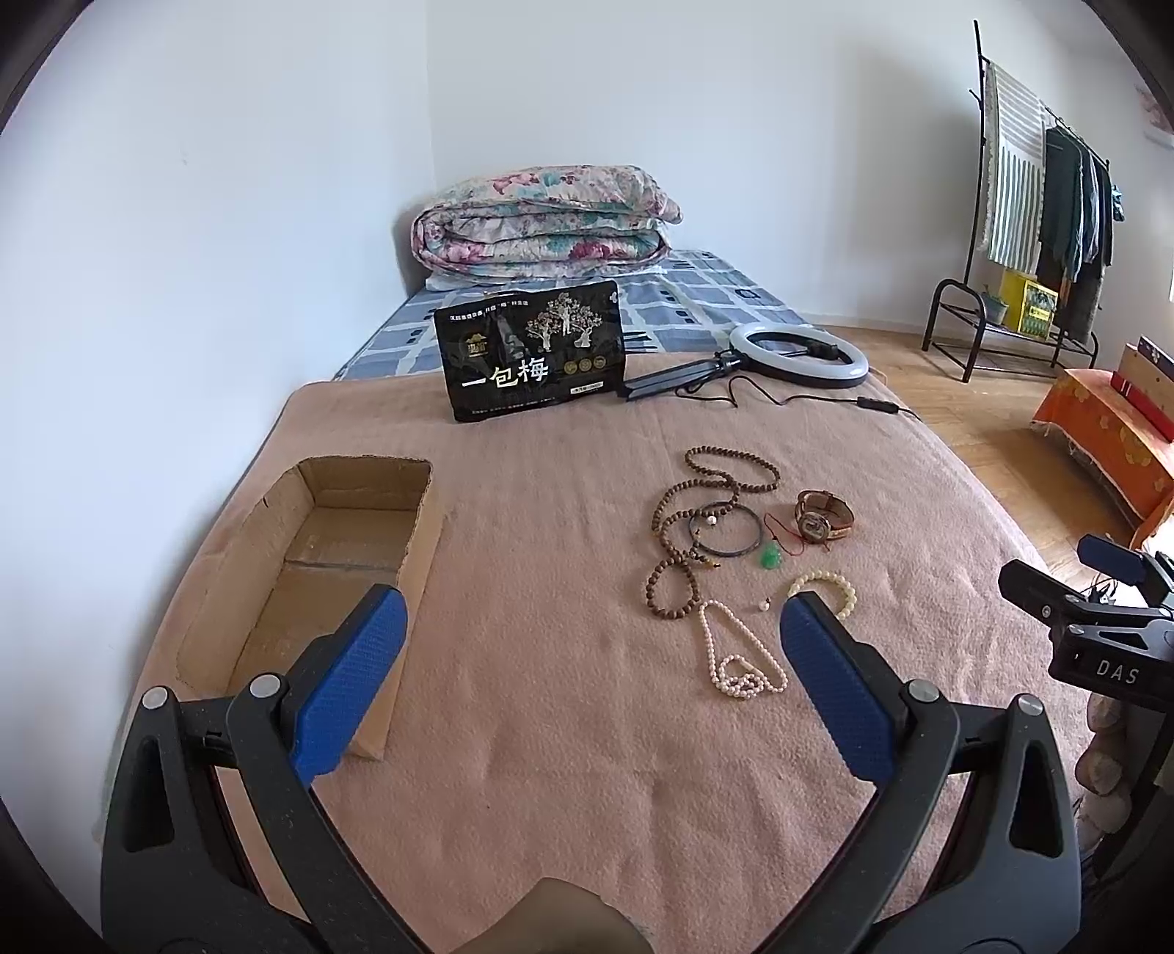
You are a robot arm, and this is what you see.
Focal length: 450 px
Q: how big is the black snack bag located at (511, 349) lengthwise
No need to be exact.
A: Approx. 23 cm
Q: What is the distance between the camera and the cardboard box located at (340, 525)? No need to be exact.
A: Approx. 40 cm
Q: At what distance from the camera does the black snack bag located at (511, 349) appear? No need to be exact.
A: Approx. 55 cm
